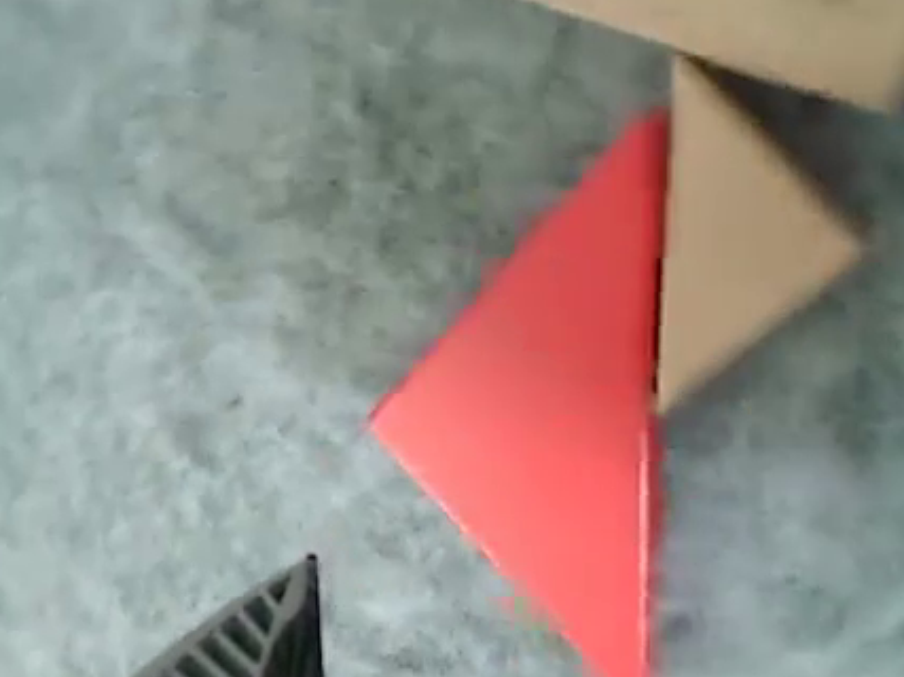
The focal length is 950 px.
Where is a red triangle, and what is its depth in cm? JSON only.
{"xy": [553, 451], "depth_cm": 15.3}
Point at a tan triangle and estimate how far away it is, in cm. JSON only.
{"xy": [744, 240], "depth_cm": 12.6}
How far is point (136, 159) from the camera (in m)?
0.18
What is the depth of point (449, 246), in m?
0.15
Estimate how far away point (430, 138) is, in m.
0.15
